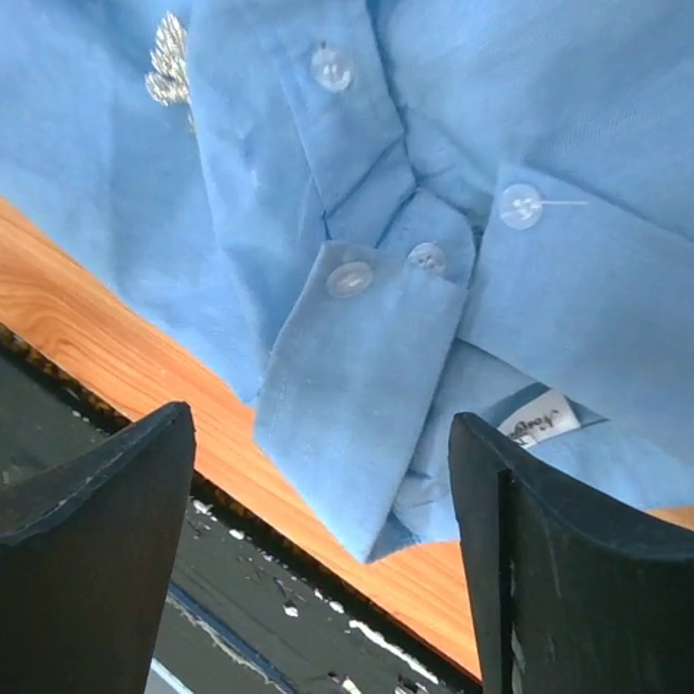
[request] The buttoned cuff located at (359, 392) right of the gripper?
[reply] yep
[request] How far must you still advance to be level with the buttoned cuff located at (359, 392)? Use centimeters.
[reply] roughly 1.9 centimetres
